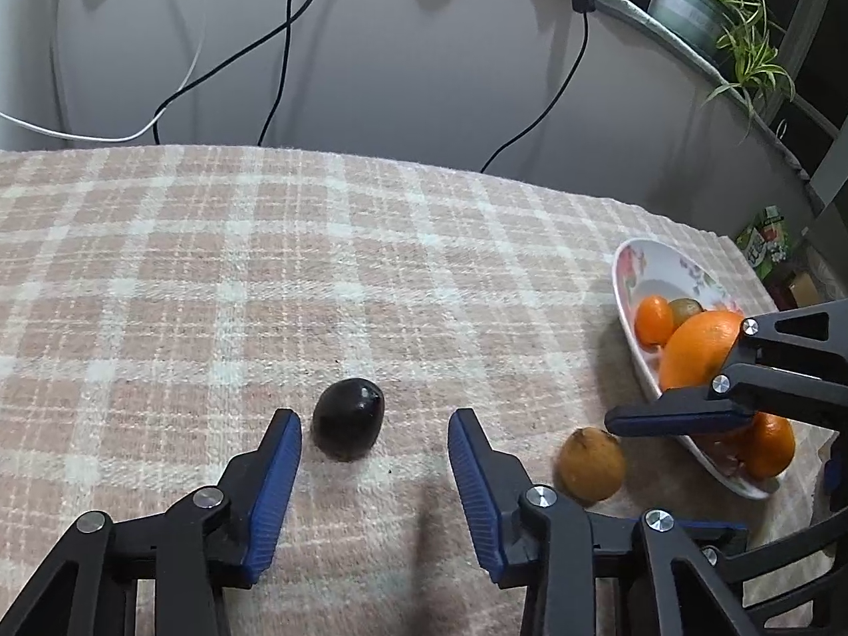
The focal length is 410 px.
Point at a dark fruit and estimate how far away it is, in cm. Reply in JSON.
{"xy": [348, 417], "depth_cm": 12.1}
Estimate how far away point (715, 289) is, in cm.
22.4
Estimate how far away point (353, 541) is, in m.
0.113
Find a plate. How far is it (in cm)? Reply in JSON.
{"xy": [647, 267], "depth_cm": 21.9}
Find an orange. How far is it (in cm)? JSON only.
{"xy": [654, 320], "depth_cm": 18.9}
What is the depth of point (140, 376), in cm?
12.7
